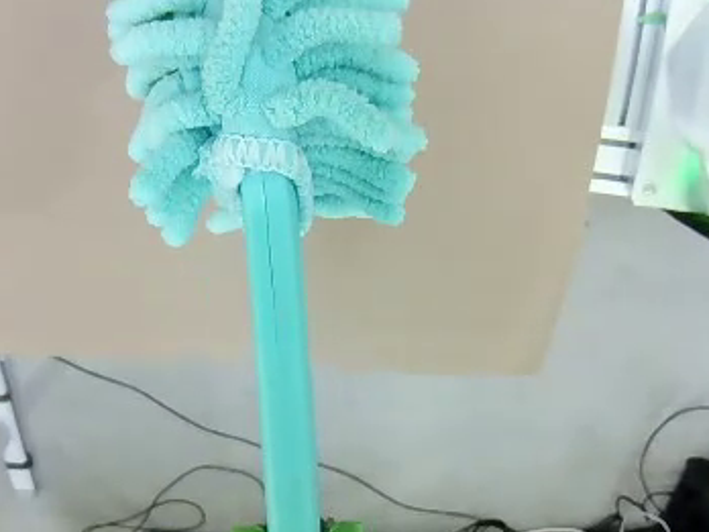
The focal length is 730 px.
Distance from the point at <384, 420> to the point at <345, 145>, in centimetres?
160.3 centimetres

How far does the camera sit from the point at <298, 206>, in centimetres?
12.8 centimetres

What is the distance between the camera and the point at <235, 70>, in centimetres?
12.7 centimetres

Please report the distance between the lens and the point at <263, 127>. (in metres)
0.128 metres

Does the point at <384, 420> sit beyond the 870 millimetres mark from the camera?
yes

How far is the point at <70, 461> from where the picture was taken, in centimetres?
174.0 centimetres

